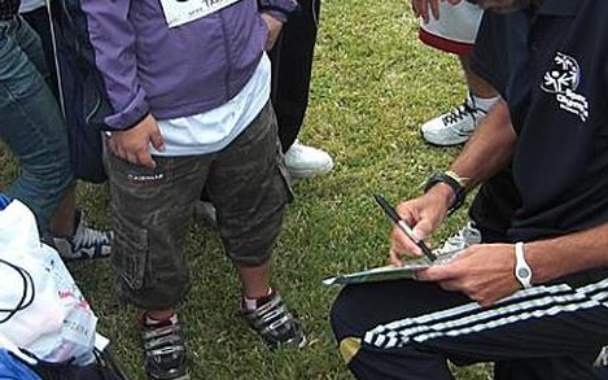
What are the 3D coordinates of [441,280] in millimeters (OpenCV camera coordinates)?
(299, 198, 2234)

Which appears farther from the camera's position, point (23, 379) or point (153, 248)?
point (153, 248)

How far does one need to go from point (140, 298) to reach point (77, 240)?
740mm

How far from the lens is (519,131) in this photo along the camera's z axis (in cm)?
238

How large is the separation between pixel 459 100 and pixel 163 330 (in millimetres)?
2007

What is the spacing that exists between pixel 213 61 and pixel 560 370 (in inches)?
46.5

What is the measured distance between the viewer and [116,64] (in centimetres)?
248

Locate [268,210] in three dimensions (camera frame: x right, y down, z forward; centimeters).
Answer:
(-11, 6, 306)

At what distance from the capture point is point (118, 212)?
9.23 ft

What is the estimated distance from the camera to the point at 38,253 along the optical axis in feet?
7.57

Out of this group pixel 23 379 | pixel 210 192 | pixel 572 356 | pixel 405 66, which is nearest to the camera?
pixel 23 379

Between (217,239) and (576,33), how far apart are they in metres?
1.94

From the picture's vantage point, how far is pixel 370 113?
4.48 m

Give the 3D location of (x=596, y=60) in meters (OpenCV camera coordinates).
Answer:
(0.58, -0.26, 2.03)

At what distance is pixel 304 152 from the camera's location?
13.2 feet

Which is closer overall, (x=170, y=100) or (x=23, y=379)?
(x=23, y=379)

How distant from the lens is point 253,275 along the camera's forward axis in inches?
126

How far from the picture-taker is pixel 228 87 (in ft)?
8.89

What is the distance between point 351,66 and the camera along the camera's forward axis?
4.91 m

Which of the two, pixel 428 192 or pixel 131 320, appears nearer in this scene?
pixel 428 192

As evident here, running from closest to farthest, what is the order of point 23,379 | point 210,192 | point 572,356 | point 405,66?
point 23,379
point 572,356
point 210,192
point 405,66

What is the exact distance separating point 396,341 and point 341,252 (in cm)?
128

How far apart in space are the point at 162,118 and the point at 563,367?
1.20 m
